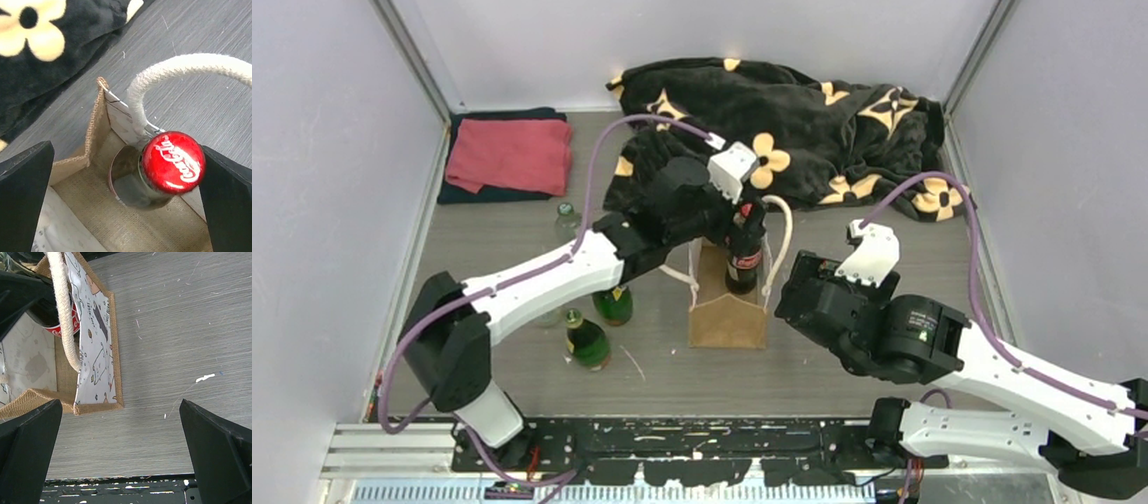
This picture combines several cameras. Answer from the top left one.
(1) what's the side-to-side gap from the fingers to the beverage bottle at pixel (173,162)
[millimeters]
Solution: right by 21 mm
